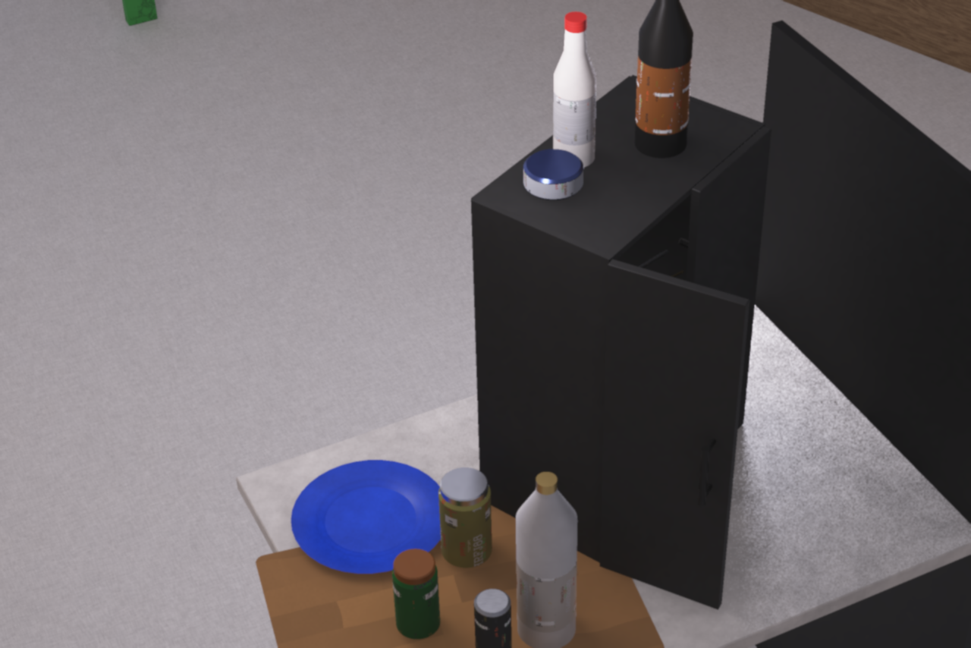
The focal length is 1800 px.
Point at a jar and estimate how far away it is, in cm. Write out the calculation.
Position in the image: (416, 594)
Edge pixels: (394, 595), (438, 592)
Size in pixels = √((438 - 394)² + (595 - 592)²) = 44 px
True size ≈ 6.4 cm
Depth = focal length · true size / size in pixels = 1800 · 6.4 / 44 = 261.8 cm
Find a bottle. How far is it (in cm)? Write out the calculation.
Position in the image: (546, 566)
Edge pixels: (516, 559), (576, 559)
Size in pixels = 576 - 516 = 60 px
True size ≈ 8.7 cm
Depth = focal length · true size / size in pixels = 1800 · 8.7 / 60 = 261.0 cm
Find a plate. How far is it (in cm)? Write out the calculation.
Position in the image: (366, 515)
Edge pixels: (291, 518), (438, 515)
Size in pixels = √((438 - 291)² + (518 - 515)²) = 147 px
True size ≈ 23.5 cm
Depth = focal length · true size / size in pixels = 1800 · 23.5 / 147 = 287.8 cm
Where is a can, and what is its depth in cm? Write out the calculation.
Position in the image: (553, 174)
Edge pixels: (523, 174), (582, 174)
Size in pixels = 582 - 523 = 59 px
True size ≈ 8.3 cm
Depth = focal length · true size / size in pixels = 1800 · 8.3 / 59 = 253.2 cm
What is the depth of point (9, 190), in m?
5.062
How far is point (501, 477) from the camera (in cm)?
284.4
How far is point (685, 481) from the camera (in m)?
2.589
